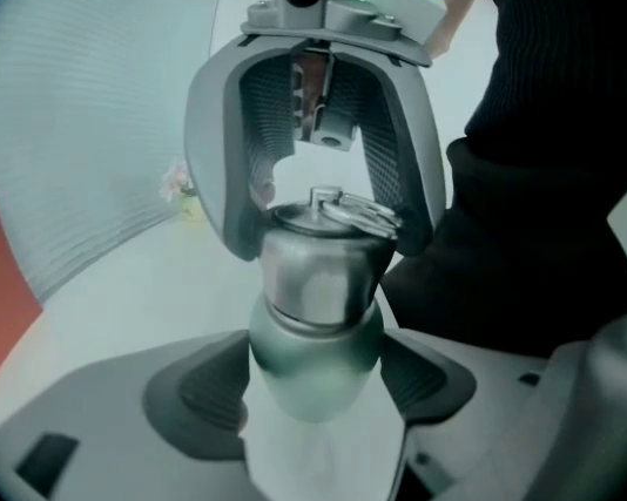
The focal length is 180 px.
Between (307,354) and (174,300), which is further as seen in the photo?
(174,300)

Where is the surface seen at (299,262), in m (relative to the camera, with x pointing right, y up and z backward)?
(-0.005, -0.004, -0.064)

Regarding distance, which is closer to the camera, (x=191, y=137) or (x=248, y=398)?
(x=191, y=137)

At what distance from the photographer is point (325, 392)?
0.315 ft

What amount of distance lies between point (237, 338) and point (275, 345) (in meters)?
0.028

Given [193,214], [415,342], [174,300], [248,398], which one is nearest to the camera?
[415,342]

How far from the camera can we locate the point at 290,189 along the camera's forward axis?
85.3cm

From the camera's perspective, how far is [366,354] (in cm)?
9.2

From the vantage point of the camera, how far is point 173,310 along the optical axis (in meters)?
0.208

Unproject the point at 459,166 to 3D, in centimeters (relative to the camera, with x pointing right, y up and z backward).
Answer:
(16.0, 9.2, -14.9)

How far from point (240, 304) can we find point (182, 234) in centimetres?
36.7

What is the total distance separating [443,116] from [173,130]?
4.260 feet

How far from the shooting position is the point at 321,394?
0.317 ft

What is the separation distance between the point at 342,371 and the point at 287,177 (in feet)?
2.868

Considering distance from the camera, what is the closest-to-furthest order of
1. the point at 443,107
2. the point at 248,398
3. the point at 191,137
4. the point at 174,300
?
the point at 191,137 < the point at 248,398 < the point at 174,300 < the point at 443,107

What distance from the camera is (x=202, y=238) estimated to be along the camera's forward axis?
0.418 metres

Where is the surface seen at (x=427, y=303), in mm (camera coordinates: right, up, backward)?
(130, -61, -177)

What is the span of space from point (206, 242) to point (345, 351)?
1.400ft

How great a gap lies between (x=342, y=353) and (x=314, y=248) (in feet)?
0.203

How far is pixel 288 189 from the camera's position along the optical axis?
33.61 inches

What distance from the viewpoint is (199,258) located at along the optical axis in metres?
0.333

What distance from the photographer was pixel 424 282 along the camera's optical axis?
19.2cm

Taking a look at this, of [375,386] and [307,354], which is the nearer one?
[307,354]
